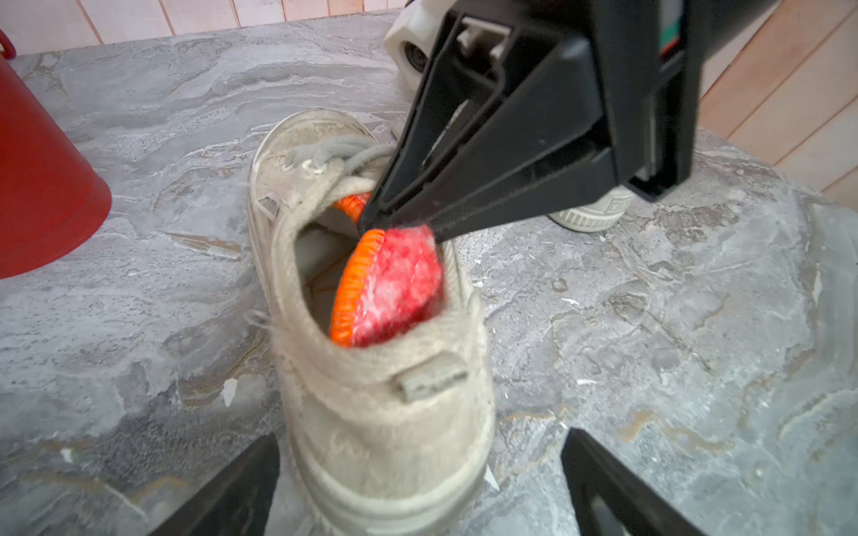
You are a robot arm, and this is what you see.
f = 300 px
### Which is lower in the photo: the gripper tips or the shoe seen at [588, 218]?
the gripper tips

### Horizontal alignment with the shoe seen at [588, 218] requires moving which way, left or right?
right

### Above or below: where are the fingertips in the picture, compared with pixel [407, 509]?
above

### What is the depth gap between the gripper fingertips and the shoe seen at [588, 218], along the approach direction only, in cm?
17.0cm

